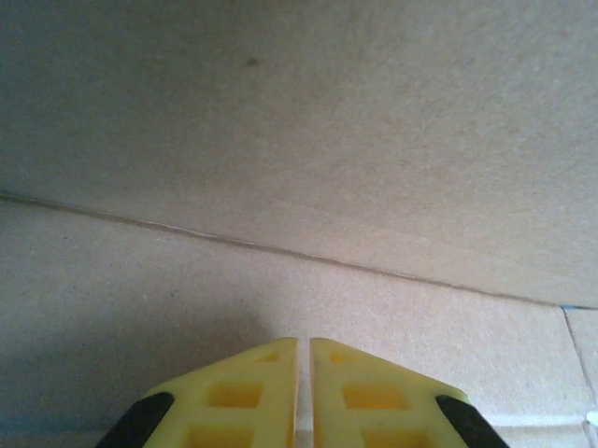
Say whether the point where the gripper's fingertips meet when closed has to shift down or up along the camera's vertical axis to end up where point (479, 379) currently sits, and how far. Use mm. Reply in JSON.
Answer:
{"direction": "down", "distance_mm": 21}

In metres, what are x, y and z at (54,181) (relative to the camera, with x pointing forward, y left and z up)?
(0.078, 0.053, 0.009)

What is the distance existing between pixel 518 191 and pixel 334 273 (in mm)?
56

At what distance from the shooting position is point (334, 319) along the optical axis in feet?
0.36

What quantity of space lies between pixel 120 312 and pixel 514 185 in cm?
9.0

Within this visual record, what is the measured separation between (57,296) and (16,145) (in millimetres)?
33

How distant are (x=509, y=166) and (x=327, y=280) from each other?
6.1 centimetres

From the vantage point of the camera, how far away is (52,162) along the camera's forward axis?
72mm

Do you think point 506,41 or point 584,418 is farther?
point 584,418

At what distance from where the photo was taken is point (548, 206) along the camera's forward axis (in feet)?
0.27

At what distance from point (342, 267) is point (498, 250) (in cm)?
4.6

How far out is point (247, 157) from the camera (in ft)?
0.22

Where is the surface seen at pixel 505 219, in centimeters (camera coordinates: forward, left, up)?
(8.8, -5.0, 0.1)

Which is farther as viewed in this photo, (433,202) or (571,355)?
(571,355)

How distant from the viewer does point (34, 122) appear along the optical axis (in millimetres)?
61

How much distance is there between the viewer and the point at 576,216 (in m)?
0.09

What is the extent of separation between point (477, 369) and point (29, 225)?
14.3 centimetres

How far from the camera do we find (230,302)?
0.315 feet

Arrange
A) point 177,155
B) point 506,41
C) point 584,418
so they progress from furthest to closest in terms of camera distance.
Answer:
1. point 584,418
2. point 177,155
3. point 506,41

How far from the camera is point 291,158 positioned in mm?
68

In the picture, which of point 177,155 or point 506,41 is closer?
point 506,41

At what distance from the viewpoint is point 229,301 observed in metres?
0.10

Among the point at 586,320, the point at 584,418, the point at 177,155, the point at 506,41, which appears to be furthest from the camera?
the point at 586,320

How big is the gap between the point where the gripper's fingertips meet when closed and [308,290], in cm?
2.1

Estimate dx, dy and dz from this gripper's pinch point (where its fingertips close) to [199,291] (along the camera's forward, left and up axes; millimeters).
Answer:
(0, 27, 17)

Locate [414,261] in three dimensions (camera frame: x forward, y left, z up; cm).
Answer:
(11.5, -3.7, -1.2)

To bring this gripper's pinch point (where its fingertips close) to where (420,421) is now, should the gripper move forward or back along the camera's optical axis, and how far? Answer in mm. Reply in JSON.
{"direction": "back", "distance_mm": 37}
